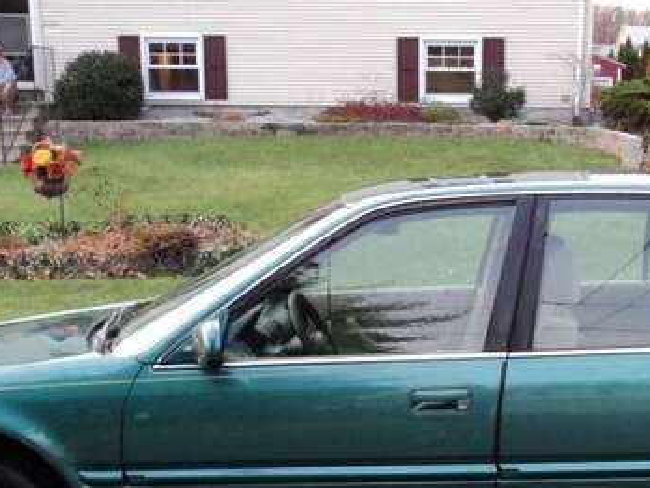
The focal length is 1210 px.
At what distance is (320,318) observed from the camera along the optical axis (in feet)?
13.5

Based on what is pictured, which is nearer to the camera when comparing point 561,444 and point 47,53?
point 561,444

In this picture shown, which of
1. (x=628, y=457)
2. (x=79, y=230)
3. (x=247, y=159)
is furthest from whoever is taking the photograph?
(x=247, y=159)

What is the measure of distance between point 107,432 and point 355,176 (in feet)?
42.5

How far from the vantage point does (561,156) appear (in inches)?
729

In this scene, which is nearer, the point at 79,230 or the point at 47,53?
the point at 79,230

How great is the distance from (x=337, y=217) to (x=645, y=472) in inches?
52.5

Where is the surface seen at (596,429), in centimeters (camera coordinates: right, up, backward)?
(87, -59, -379)

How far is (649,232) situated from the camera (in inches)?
160

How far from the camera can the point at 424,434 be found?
12.6 ft

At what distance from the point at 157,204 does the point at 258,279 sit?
10.6m

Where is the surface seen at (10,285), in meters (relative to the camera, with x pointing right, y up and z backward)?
(-2.61, -0.36, -10.53)

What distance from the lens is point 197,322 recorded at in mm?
4028

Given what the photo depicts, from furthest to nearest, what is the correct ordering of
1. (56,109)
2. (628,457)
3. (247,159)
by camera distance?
(56,109), (247,159), (628,457)

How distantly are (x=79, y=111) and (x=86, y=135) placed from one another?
85cm

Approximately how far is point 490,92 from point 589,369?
18.6 metres

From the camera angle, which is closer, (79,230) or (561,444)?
(561,444)

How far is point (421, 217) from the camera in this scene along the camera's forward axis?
13.6 feet

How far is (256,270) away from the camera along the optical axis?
4.12 m

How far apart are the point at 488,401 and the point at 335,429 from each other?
1.64 feet

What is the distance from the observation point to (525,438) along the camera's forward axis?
3816 mm

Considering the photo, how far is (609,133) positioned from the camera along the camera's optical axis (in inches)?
779

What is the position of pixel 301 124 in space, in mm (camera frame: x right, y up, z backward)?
(-385, 2095, -21970)
